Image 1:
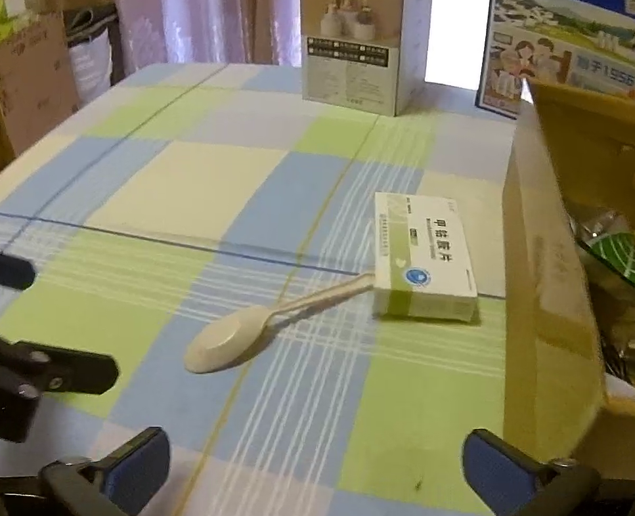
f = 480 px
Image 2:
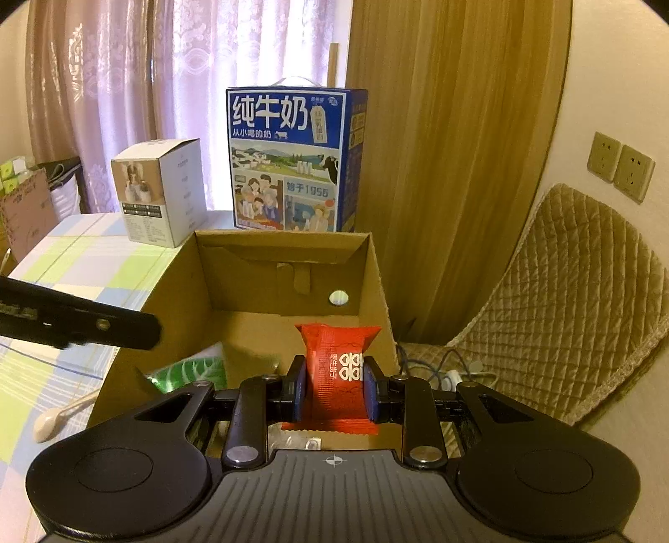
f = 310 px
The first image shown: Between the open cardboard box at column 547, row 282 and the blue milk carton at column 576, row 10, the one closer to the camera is the open cardboard box.
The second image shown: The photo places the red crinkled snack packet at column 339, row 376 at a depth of 4.8 in.
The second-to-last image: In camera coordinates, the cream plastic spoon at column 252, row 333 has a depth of 11.7 in.
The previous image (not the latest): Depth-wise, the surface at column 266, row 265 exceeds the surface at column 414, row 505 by 5.7 in.
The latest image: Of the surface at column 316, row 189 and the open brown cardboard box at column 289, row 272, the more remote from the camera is the surface at column 316, row 189.
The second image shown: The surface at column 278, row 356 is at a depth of 14.0 in.
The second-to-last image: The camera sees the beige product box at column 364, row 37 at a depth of 20.6 in.
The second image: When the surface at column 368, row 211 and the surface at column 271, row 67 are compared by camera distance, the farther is the surface at column 271, row 67.
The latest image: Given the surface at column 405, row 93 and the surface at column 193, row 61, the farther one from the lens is the surface at column 193, row 61.
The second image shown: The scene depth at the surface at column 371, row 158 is 22.7 in.
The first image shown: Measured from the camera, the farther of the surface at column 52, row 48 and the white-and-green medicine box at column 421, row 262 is the surface at column 52, row 48.
